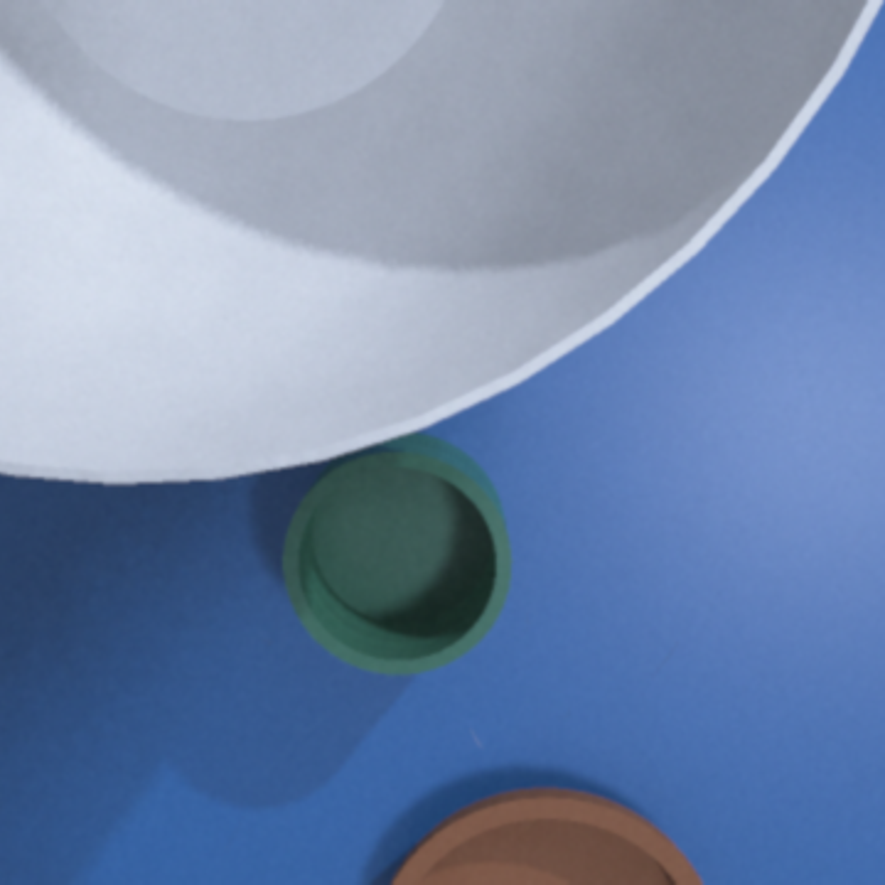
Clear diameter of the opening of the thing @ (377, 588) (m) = 0.04
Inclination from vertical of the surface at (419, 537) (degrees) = 90
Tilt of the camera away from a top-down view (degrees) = 9
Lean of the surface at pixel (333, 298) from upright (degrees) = 31
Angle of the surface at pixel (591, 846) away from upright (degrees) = 90
